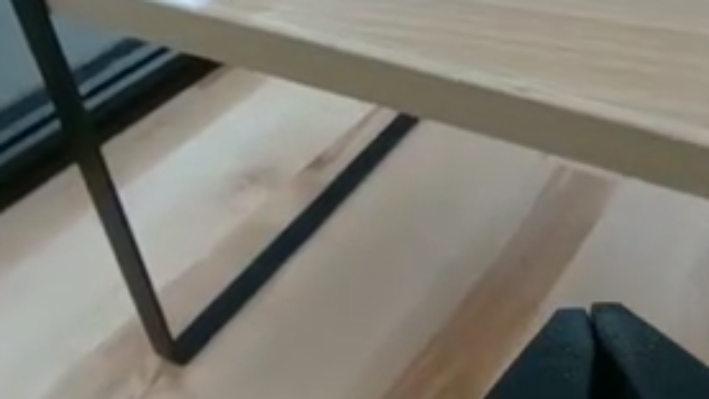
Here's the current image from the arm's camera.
[request] Estimate the true distance between the spot at pixel (136, 3) and the spot at pixel (52, 223).
a: 8 inches
b: 2 inches
c: 4 inches
[reply] a: 8 inches
[request] The spot at pixel (136, 3) vs the spot at pixel (536, 67), which is nearer the lens?
a: the spot at pixel (136, 3)
b: the spot at pixel (536, 67)
[reply] b: the spot at pixel (536, 67)
[request] I want to know how far the spot at pixel (1, 379) is from the camera.
a: 4 inches
b: 7 inches
c: 13 inches
[reply] c: 13 inches
[request] What distance is the spot at pixel (398, 134) from the camera at?
a: 16 inches
b: 34 inches
c: 70 inches
d: 144 inches
[reply] a: 16 inches
[request] From the camera, how far is the spot at pixel (687, 254)?
a: 6 inches
b: 1 inch
c: 3 inches
d: 13 inches
[reply] d: 13 inches
[request] Given 11 inches, is the spot at pixel (147, 113) nearer the camera than that?
a: No
b: Yes
[reply] a: No
[request] What distance is there between the spot at pixel (1, 379) and the spot at pixel (147, 113)?
a: 6 inches
b: 3 inches
c: 21 inches
d: 11 inches
[reply] a: 6 inches
[request] Compute the depth of the spot at pixel (52, 223) in camera coordinates.
a: 15 inches
b: 29 inches
[reply] a: 15 inches
